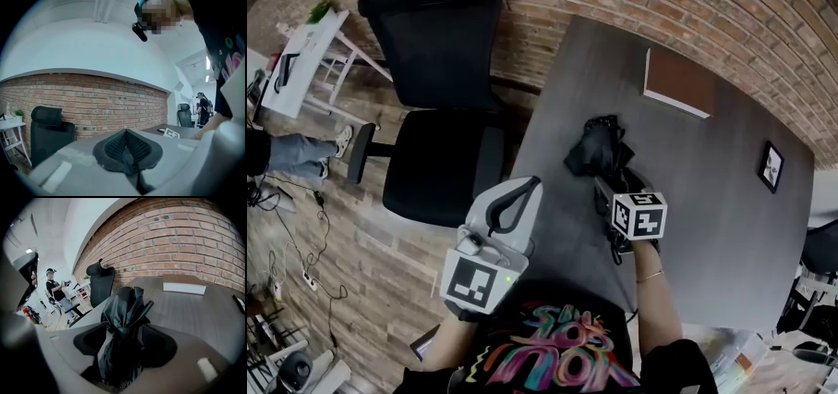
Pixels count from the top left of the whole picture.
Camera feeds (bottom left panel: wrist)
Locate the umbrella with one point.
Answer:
(122,309)

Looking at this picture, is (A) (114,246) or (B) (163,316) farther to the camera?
(A) (114,246)

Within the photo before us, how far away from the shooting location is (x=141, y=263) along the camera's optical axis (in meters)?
0.441

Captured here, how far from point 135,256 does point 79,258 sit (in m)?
1.552

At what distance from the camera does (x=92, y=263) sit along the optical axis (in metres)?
0.881

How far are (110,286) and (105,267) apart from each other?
0.339 m

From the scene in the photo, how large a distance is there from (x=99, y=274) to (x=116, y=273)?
0.236 meters

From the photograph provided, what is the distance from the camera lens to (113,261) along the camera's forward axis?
1.982ft

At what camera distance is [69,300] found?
2657mm

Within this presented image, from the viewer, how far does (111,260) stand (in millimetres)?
616

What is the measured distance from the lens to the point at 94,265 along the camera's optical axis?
23.16 inches

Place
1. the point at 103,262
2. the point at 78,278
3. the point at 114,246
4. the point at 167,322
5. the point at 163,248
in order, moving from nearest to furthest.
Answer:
1. the point at 167,322
2. the point at 163,248
3. the point at 114,246
4. the point at 103,262
5. the point at 78,278

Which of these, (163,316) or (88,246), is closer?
(163,316)

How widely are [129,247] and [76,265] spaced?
6.982 ft

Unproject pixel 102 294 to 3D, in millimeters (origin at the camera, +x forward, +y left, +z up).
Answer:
(692, 259, 6)

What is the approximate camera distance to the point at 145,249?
0.358 metres

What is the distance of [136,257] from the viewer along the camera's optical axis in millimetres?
431

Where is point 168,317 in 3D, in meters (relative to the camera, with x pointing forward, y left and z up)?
(0.138, -0.133, -0.065)
